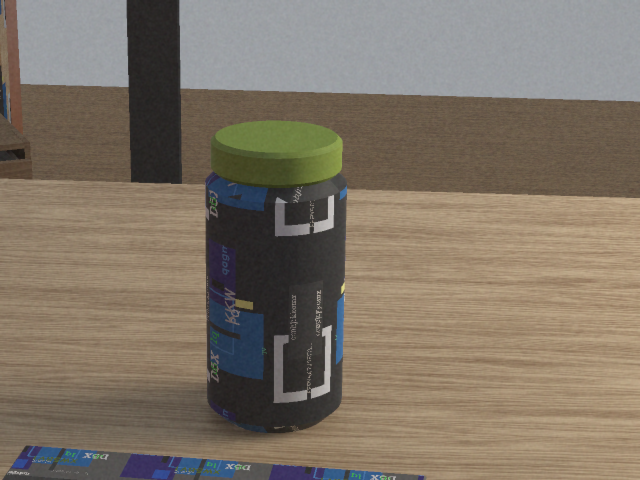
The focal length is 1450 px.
### Tell me the distance from the viewpoint to the jar at [275, 274]. Answer in centimeters. No need to be exact.
roughly 60 centimetres

### Tell me the distance from the viewpoint to pixel [209, 471]. Answer in centimeters. No need to be exact.
roughly 52 centimetres

### Tell me the distance from the viewpoint to pixel [288, 350]. Answer in centimeters. No need to be exact.
roughly 61 centimetres

